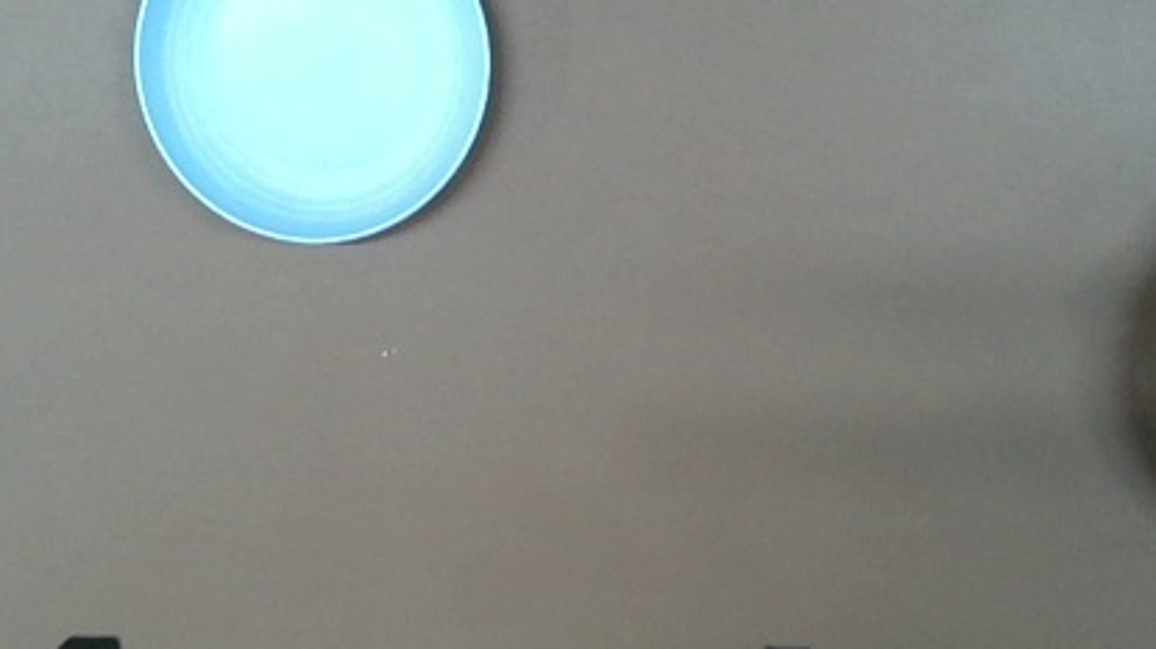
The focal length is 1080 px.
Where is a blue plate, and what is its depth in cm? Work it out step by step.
Pixel: (313, 37)
Edge pixels: (137, 59), (488, 59)
Size in pixels = 488 - 137 = 351 px
Actual size ≈ 19.7 cm
Depth = focal length × actual size / size in pixels = 1080 × 19.7 / 351 = 60.6 cm
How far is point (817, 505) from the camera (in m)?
0.645
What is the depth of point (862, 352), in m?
0.629
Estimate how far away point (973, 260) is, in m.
0.617
